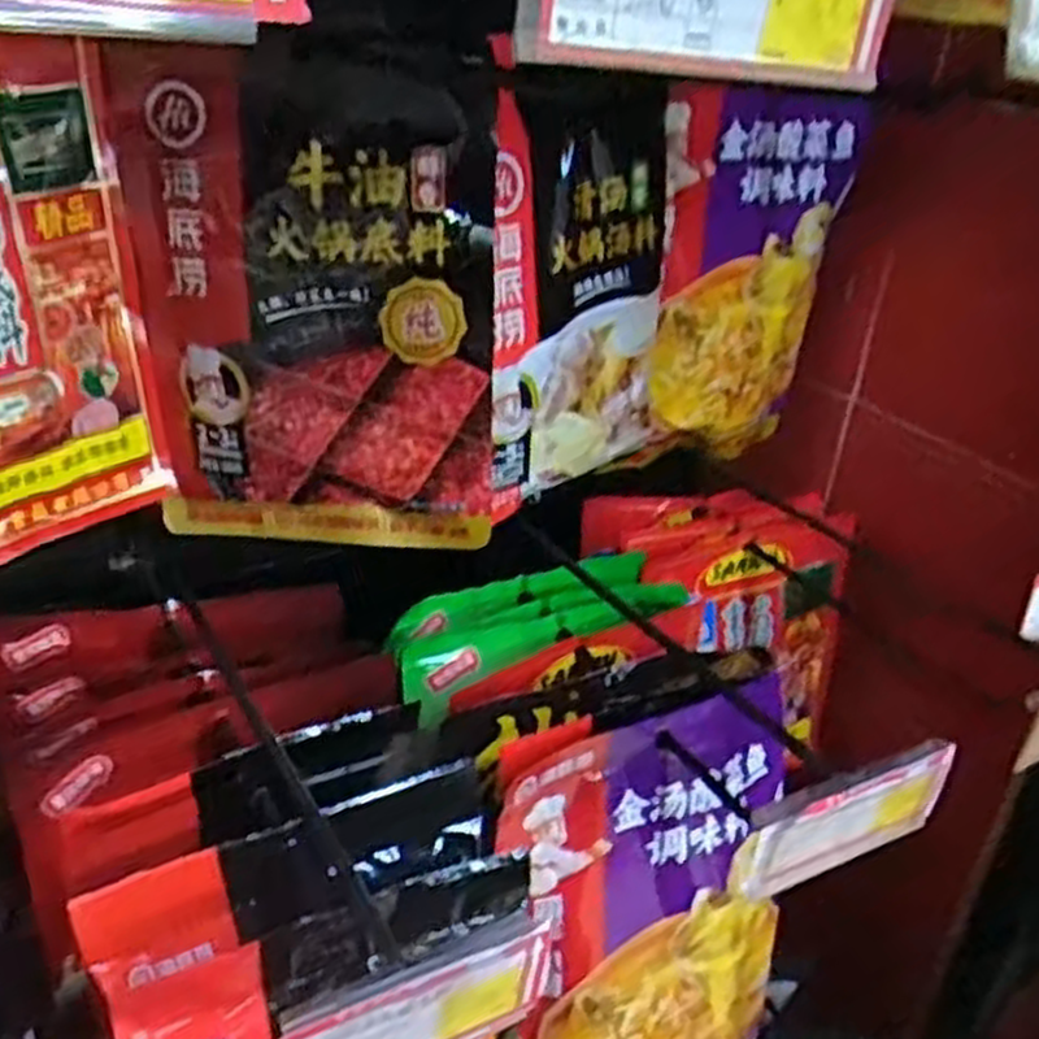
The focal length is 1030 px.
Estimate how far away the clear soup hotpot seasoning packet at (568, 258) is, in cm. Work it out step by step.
Edge pixels: (562, 68), (550, 490)
Physical span ≈ 21.8 cm
Span in the image = sqrt((562 - 550)^2 + (490 - 68)^2) = 422 px
Depth = focal length * physical span / span in the image = 1030 * 21.8 / 422 = 53.2 cm
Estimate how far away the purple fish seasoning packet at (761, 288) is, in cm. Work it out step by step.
Edge pixels: (758, 86), (733, 457)
Physical span ≈ 23.0 cm
Span in the image = sqrt((758 - 733)^2 + (457 - 86)^2) = 372 px
Depth = focal length * physical span / span in the image = 1030 * 23.0 / 372 = 63.7 cm
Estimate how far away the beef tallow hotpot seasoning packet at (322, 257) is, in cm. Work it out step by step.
Edge pixels: (299, 29), (299, 538)
Physical span ≈ 21.9 cm
Span in the image = 538 - 29 = 509 px
Depth = focal length * physical span / span in the image = 1030 * 21.9 / 509 = 44.3 cm
